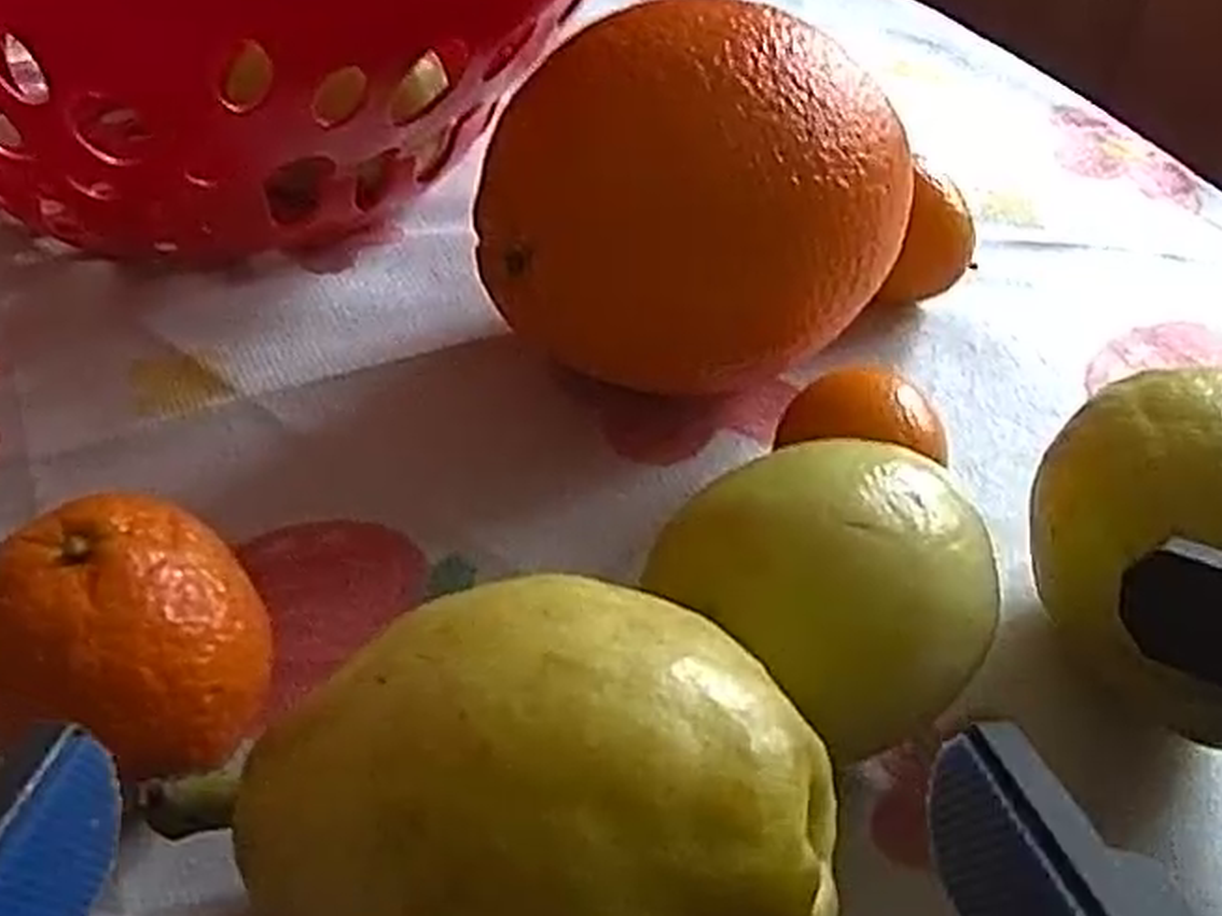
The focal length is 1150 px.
The large round orange near x=700, y=178 — how wide is it in reality, in cm? Leave out the unit.
Answer: 8
What's the z-distance of the large round orange near x=700, y=178 from the camera, in cm? Leave out the unit.
Answer: 19
